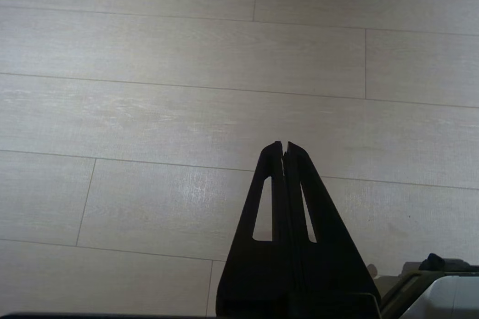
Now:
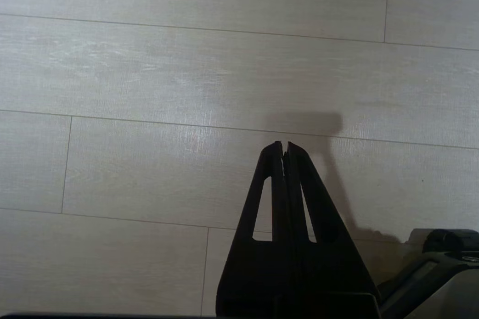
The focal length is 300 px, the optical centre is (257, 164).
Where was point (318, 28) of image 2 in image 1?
[309, 88]
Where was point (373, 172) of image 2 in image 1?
[364, 209]
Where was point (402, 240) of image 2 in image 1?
[395, 273]
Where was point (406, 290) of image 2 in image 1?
[394, 301]
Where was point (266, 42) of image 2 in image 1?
[266, 99]
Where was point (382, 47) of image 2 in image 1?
[364, 103]
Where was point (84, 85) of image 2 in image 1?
[110, 132]
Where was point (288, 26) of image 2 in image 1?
[284, 86]
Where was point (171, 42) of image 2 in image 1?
[186, 98]
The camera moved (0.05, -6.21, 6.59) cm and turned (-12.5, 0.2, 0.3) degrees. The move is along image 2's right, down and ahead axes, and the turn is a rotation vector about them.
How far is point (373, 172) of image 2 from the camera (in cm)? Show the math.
In image 1: (364, 209)
Lens distortion: small
Corrected for the turn = (364, 209) rotated by (12.5, -0.2, -0.3) degrees = (362, 143)
Disparity in y = 143 − 172 = -29 px
Pixels from centre = 143 − 164 = -21 px
Depth = (focal length × move down − pixels from centre × move ahead) ÷ disparity = (300 × (-6.21) − (-21) × 6.59) ÷ (-29) = (-1863 − (-138.39)) ÷ (-29) = -1724.61 ÷ (-29) = 59.5 cm
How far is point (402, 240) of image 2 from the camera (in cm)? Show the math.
In image 1: (395, 273)
Lens distortion: small
Corrected for the turn = (395, 273) rotated by (12.5, -0.2, -0.3) degrees = (387, 203)
Disparity in y = 203 − 240 = -37 px
Pixels from centre = 203 − 164 = 39 px
Depth = (focal length × move down − pixels from centre × move ahead) ÷ disparity = (300 × (-6.21) − 39 × 6.59) ÷ (-37) = (-1863 − 257.01) ÷ (-37) = -2120.01 ÷ (-37) = 57.3 cm
